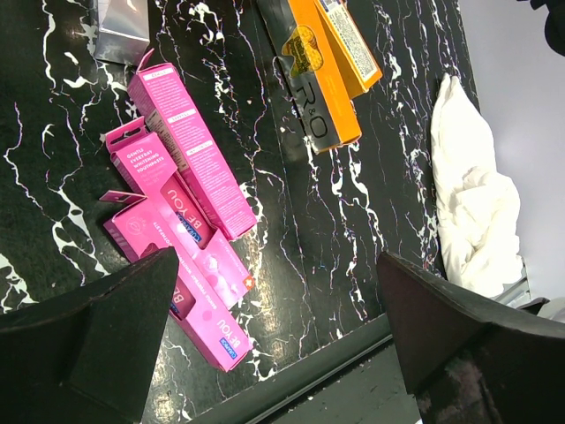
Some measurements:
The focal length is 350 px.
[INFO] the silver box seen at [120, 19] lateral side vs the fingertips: left
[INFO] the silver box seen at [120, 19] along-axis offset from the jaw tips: 19.9 centimetres
